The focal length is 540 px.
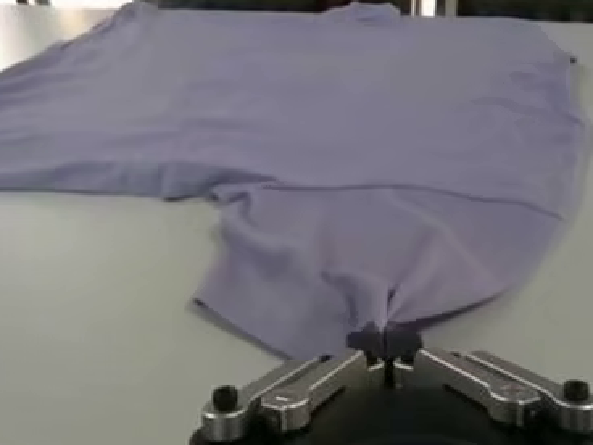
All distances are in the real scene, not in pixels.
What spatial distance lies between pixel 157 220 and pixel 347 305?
0.16 metres

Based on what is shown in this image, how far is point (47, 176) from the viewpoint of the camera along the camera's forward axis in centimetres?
41.7

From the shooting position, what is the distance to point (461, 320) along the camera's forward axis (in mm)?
264

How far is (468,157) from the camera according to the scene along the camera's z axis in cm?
38.1

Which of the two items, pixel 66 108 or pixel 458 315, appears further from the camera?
pixel 66 108

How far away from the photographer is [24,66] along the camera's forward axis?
2.036 ft

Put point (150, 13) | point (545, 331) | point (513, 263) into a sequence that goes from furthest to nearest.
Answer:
point (150, 13)
point (513, 263)
point (545, 331)

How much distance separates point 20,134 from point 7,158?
0.05 m

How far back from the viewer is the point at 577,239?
299mm

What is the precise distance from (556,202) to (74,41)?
596 mm

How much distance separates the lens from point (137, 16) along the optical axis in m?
0.74

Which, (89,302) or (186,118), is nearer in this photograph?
(89,302)

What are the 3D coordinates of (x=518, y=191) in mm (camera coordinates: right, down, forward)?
(149, -21, 342)

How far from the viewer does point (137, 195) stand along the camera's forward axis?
39.0 cm

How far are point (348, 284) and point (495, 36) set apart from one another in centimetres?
41.7

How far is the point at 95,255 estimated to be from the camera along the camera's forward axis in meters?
0.34

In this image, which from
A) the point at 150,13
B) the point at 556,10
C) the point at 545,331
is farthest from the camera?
the point at 556,10

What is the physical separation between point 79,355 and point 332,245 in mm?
143

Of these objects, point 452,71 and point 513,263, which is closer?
point 513,263

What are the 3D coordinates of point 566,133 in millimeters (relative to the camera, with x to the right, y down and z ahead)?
(210, -70, 392)

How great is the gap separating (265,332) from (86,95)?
1.226 feet

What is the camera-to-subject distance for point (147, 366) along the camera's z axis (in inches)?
10.59

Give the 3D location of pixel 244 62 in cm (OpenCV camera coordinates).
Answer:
(-5.3, -16.9, 57.5)
